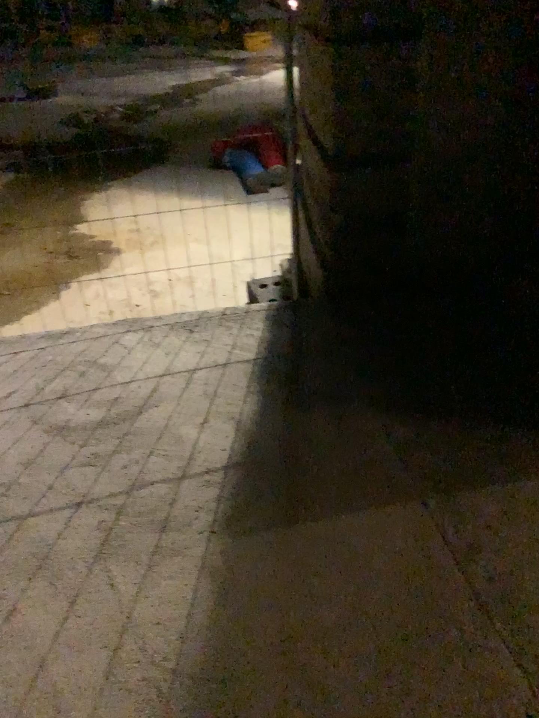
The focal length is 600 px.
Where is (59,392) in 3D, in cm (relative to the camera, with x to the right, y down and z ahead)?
(-84, 17, 240)

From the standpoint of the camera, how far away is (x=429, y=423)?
2035 millimetres

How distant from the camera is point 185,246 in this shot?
4.39m

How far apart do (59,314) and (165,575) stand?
2422mm

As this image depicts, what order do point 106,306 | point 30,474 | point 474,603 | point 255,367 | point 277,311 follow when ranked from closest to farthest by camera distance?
point 474,603 < point 30,474 < point 255,367 < point 277,311 < point 106,306

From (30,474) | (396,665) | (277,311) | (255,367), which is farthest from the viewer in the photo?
(277,311)

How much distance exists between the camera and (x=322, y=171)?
292 centimetres

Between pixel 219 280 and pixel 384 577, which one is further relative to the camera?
pixel 219 280

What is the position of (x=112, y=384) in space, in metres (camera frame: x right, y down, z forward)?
(-0.63, 0.13, 2.41)

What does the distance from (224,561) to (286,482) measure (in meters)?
0.33

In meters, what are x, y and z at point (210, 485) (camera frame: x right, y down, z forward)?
(-0.18, 0.42, 1.88)

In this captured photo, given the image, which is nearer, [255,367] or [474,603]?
[474,603]

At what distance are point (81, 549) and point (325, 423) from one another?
0.88 metres

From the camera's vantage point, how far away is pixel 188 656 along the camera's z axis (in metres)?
1.40

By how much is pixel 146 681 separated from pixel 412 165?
2.31 m

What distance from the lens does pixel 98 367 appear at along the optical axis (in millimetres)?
2533

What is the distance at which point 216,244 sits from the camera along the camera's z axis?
4426 millimetres

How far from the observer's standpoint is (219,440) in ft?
6.74

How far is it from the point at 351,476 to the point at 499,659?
66 cm

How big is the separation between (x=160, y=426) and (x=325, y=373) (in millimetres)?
677

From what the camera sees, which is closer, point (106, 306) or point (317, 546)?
point (317, 546)

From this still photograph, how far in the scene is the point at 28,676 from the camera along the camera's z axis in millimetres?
1400

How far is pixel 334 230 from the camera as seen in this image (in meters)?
2.96
